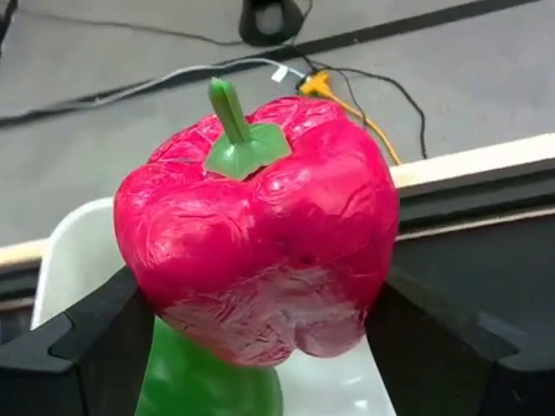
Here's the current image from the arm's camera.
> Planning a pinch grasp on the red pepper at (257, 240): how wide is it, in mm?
~61 mm.
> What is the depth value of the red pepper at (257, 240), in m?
~0.078 m.
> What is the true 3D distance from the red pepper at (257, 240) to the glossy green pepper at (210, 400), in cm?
~8.7 cm.
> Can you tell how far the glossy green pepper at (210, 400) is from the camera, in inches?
~5.5 in.
